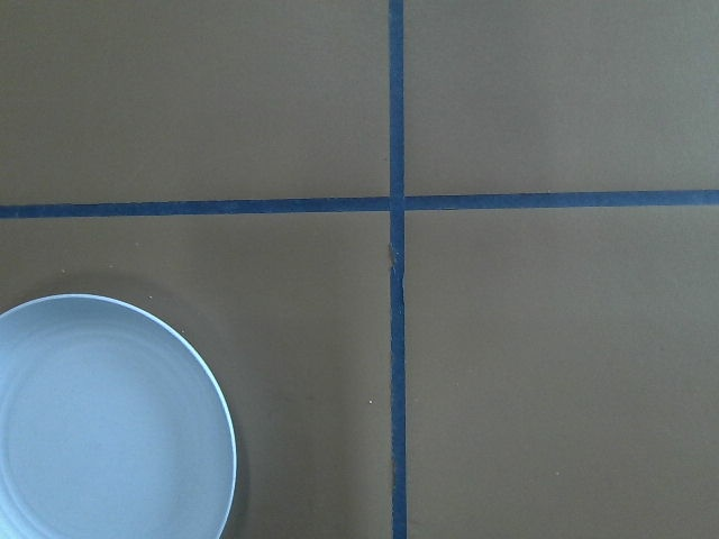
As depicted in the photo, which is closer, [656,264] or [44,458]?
[656,264]

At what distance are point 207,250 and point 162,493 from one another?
0.597 ft

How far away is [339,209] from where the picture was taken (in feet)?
1.23

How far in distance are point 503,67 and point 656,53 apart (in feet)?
0.34

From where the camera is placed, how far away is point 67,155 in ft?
1.29

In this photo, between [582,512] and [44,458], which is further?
[44,458]

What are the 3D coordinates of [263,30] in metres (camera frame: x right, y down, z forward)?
(-0.071, -0.173, 0.380)

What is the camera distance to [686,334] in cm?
35.7

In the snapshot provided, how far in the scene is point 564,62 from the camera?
36.2 centimetres

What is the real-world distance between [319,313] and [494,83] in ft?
0.68

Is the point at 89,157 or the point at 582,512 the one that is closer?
the point at 582,512

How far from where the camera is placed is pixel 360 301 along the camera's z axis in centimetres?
37.5

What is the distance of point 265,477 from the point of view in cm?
38.3

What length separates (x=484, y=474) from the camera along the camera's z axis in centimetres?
36.9

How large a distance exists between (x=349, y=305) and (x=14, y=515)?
300mm

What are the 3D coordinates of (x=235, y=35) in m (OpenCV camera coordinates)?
(-0.092, -0.171, 0.382)

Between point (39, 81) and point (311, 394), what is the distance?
0.32 meters

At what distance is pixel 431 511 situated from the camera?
1.220 ft

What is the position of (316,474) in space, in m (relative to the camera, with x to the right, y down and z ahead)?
(-0.033, 0.151, 0.379)

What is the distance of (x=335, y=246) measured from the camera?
0.38 m

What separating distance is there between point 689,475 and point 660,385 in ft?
0.21
